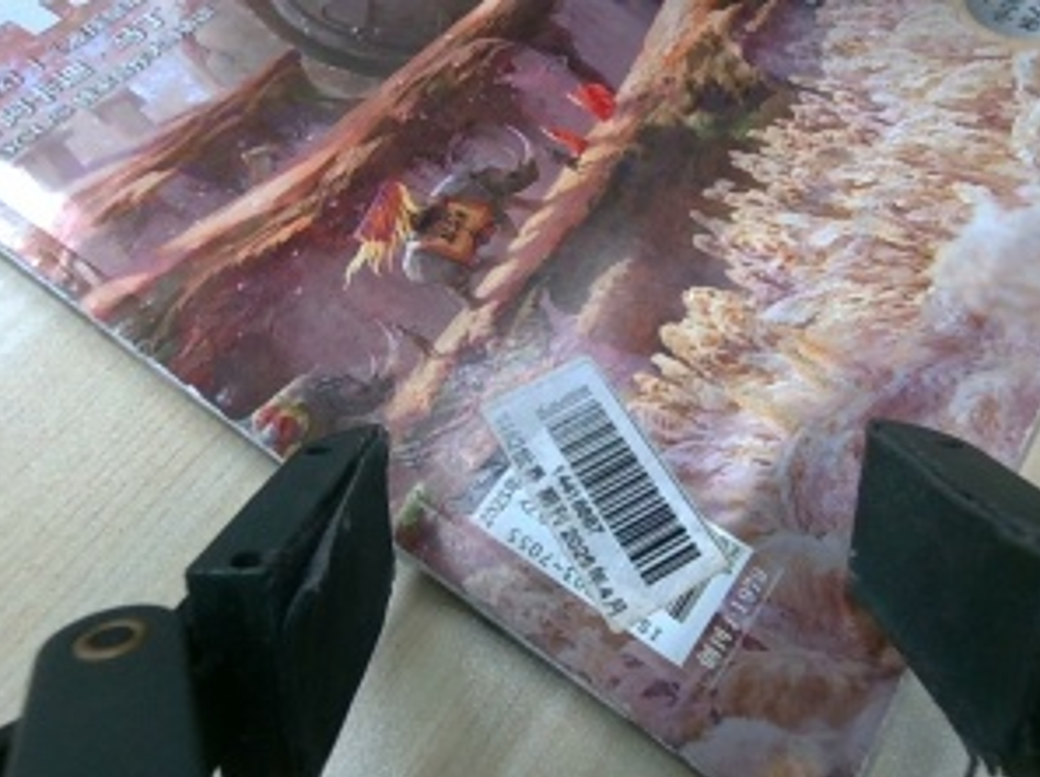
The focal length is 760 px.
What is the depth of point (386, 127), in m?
0.14
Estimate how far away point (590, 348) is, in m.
0.12
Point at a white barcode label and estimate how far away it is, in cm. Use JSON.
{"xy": [674, 624], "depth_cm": 10.4}
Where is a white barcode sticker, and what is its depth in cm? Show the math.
Location: (621, 519)
Endpoints: (538, 383), (671, 597)
Apparent size = √((671 − 538)² + (597 − 383)²) = 252 px
True size ≈ 3.8 cm
Distance = focal length × true size ÷ apparent size = 760 × 3.8 ÷ 252 = 11.5 cm
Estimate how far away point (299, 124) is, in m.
0.15
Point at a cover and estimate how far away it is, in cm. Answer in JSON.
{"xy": [576, 236], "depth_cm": 13.3}
